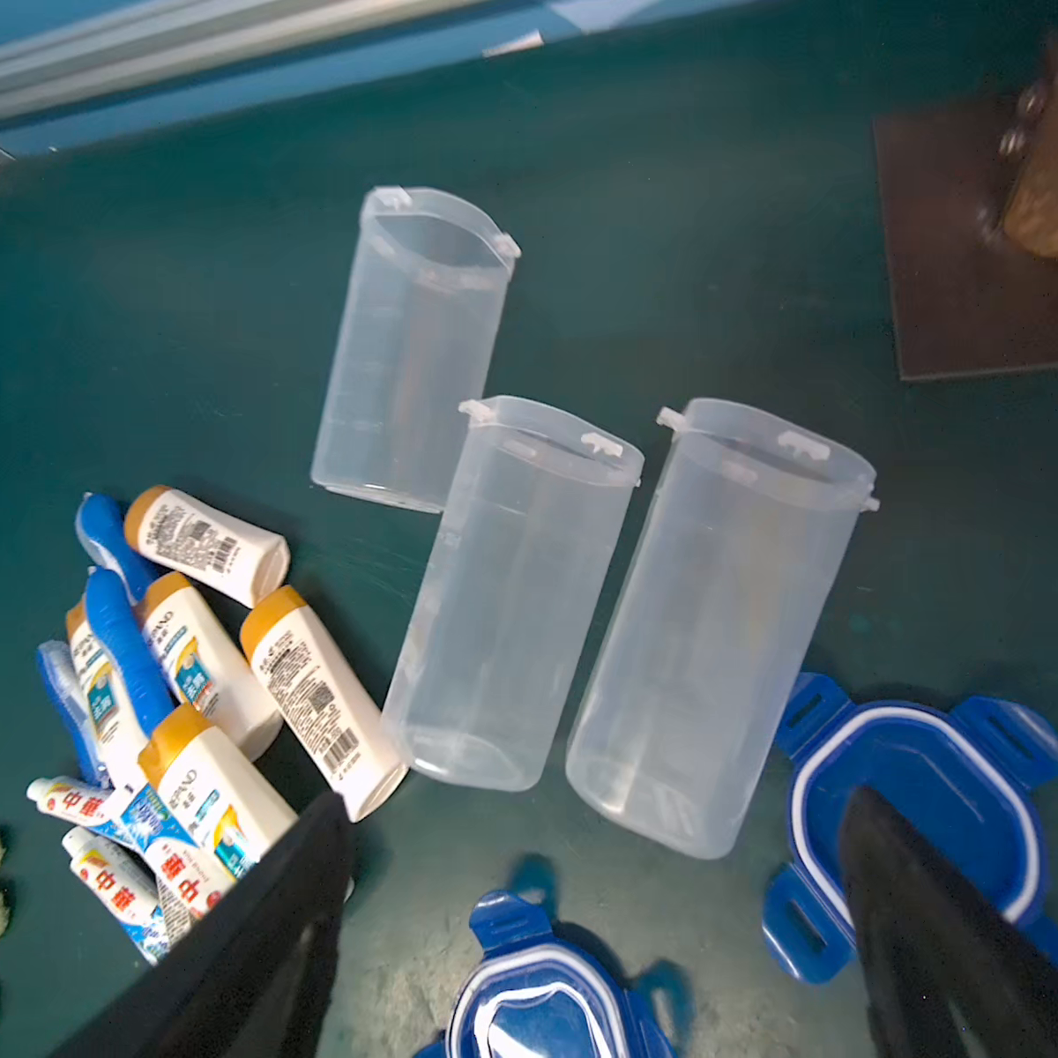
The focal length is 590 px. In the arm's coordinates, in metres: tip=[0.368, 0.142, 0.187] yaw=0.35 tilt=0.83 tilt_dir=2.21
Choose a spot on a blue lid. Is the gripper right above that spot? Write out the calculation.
Blue lid: at (954, 765)
Spot straight below the gripper: (712, 756)
Error right in the picture: about 0.092 m
Error up in the picture: about -0.001 m
Picture right, in the arm's axes = (cos(yaw), sin(yaw)) = (cos(0.35), sin(0.35)) = (0.939, 0.343)
Picture up, in the arm's axes = (-sin(yaw), cos(yaw)) = (-0.343, 0.939)
Move = error right * picture right + error up * picture up = 0.092 * (0.939, 0.343) + (-0.001) * (-0.343, 0.939) = (0.087, 0.031) m
Goal = tip + move = (0.368, 0.142) + (0.087, 0.031) = (0.455, 0.173) m
Length of the move = sqrt(0.087^2 + 0.031^2) = 0.092 m
Lined up (within 0.02 m)? 0.092 >= 0.02, so no
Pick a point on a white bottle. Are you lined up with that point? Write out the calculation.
White bottle: at (331, 714)
Spot straight below the gripper: (712, 756)
Error right in the picture: about -0.183 m
Error up in the picture: about 0.015 m
Picture right, in the arm's axes = (cos(yaw), sin(yaw)) = (cos(0.35), sin(0.35)) = (0.939, 0.343)
Picture up, in the arm's axes = (-sin(yaw), cos(yaw)) = (-0.343, 0.939)
Move = error right * picture right + error up * picture up = -0.183 * (0.939, 0.343) + 0.015 * (-0.343, 0.939) = (-0.177, -0.049) m
Goal = tip + move = (0.368, 0.142) + (-0.177, -0.049) = (0.191, 0.093) m
Length of the move = sqrt((-0.177)^2 + (-0.049)^2) = 0.184 m
Lined up (within 0.02 m)? 0.184 >= 0.02, so no
